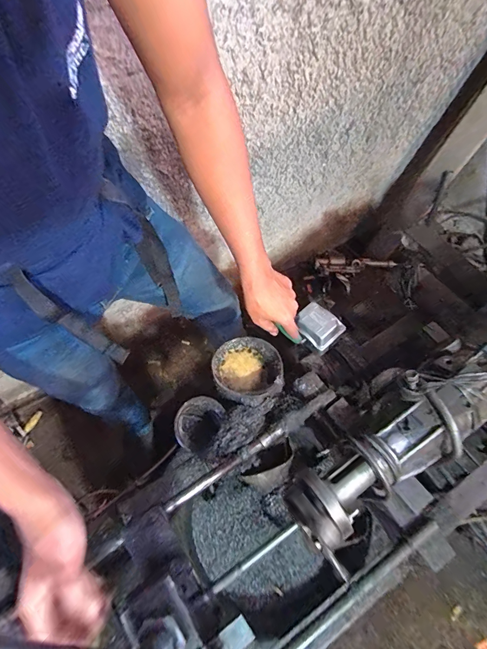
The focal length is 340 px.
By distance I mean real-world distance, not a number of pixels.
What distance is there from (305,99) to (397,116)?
40.7 centimetres

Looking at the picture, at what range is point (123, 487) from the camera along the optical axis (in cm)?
110.9

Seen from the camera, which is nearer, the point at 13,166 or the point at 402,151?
the point at 13,166

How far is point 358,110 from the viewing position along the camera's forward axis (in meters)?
1.01

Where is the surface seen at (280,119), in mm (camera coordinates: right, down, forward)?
(95, -535, 897)

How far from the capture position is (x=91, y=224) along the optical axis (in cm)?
42.2

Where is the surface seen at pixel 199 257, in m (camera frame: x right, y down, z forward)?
(-0.088, -0.134, 0.690)

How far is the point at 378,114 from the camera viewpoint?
1056mm

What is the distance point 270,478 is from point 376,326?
71.5 centimetres

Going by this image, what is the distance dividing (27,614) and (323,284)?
1.29 meters

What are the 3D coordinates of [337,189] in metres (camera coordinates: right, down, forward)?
(0.346, -0.494, 1.259)

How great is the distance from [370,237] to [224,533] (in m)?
1.25

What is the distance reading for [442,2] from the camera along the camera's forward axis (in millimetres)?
866

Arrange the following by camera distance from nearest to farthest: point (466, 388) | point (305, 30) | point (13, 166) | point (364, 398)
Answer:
point (13, 166) → point (466, 388) → point (364, 398) → point (305, 30)

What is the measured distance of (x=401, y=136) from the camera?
1194mm

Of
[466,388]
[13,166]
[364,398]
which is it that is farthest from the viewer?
[364,398]

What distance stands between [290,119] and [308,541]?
1.11m

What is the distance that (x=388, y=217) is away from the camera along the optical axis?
1.40 metres

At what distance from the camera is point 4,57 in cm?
18.8

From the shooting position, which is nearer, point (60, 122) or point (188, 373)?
point (60, 122)

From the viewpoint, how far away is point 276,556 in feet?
2.91

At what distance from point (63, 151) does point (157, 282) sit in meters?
0.33

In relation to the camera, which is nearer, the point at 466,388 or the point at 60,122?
the point at 60,122
